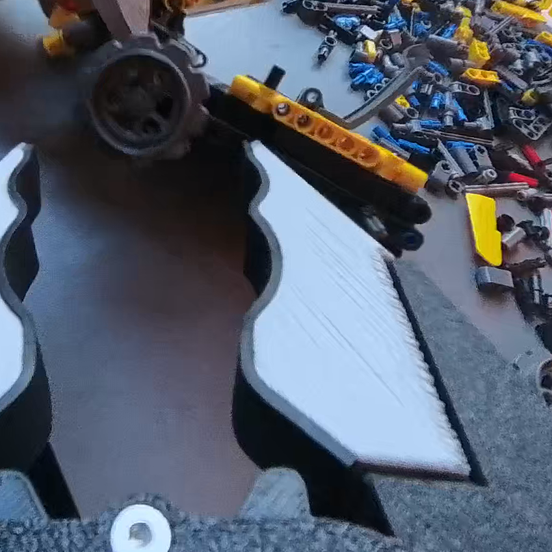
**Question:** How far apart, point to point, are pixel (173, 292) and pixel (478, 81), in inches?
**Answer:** Approx. 9.2 in

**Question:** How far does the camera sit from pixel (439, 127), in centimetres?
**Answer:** Approx. 30.3 cm

